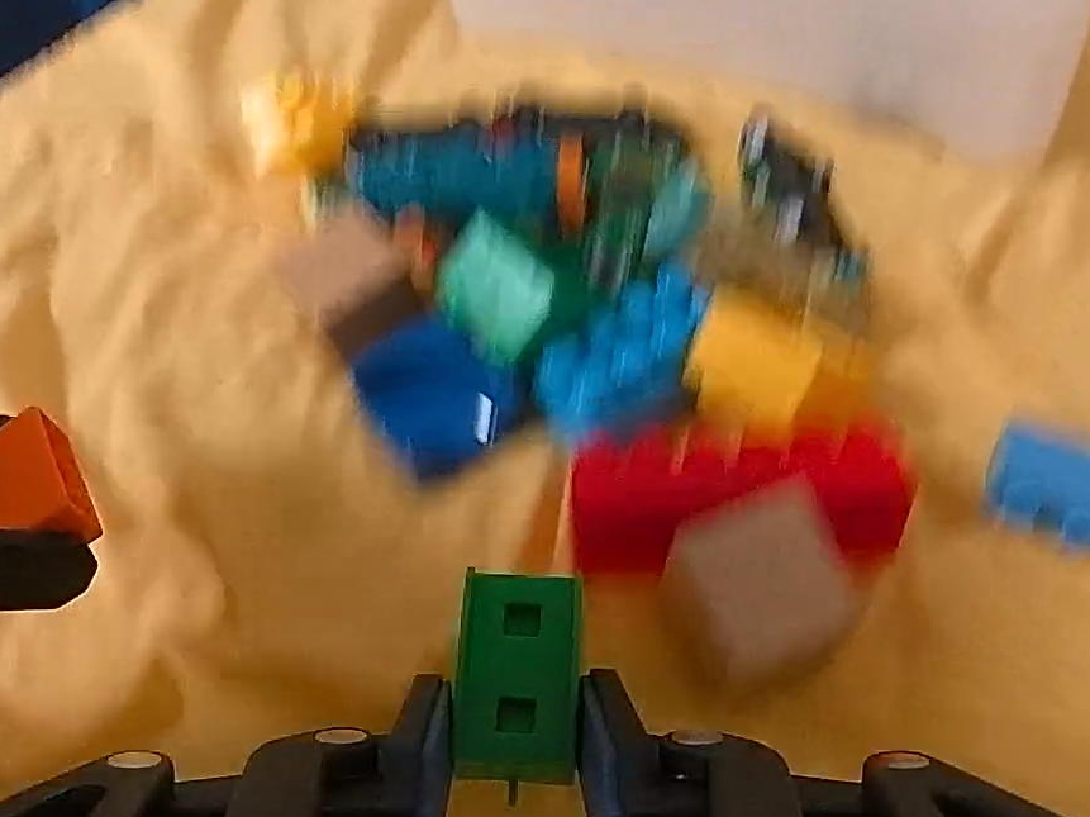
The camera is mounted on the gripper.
[request] Please tell me the depth of the tan cube at (760, 594) as seen from the camera. Give it in centimeters.
[reply] About 16.5cm from the camera.
[request] how wide the tan cube at (760, 594) is? Give it in centimeters.
[reply] Around 3.3cm across.
